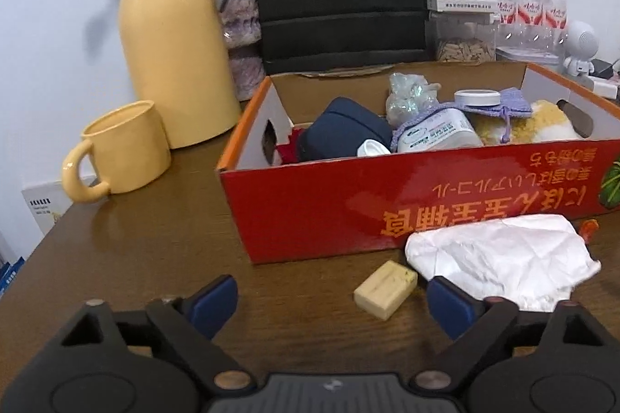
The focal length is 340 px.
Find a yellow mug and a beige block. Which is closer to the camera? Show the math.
Yellow mug: at (122, 153), depth ≈ 30.5 cm
Beige block: at (385, 291), depth ≈ 17.6 cm
Depths: 17.6 < 30.5
Answer: beige block
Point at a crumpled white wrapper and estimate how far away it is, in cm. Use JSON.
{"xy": [499, 259], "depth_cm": 17.0}
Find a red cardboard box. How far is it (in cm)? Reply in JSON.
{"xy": [425, 199], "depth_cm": 19.2}
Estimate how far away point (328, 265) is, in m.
0.21
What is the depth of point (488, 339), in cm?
7.4
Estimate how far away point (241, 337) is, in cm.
17.3
